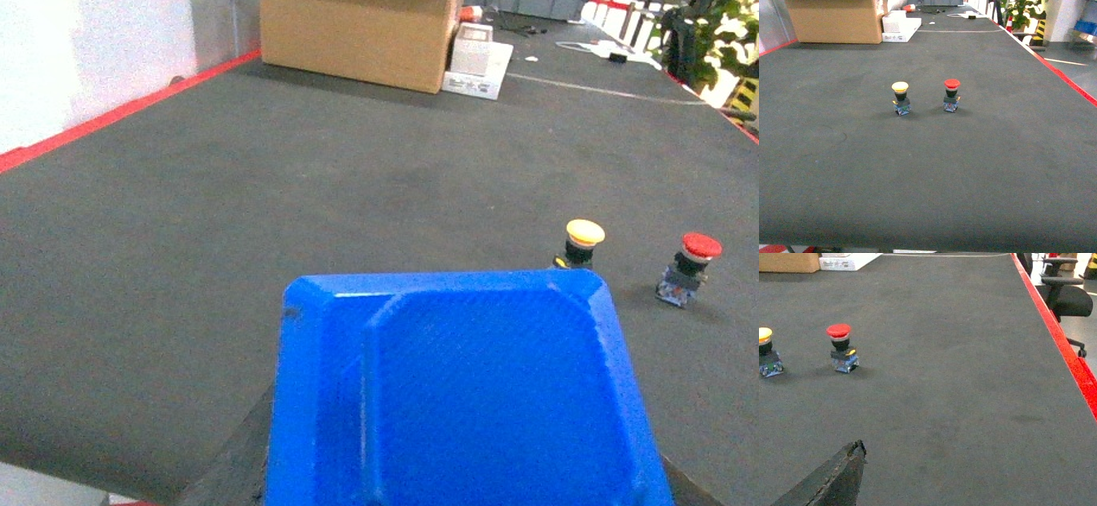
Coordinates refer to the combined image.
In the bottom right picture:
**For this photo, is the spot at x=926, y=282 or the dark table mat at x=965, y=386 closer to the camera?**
The dark table mat at x=965, y=386 is nearer the lens.

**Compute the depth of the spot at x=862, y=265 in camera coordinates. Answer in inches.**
Roughly 51.3 inches from the viewpoint.

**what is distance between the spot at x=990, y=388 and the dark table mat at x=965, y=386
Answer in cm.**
4.2 centimeters

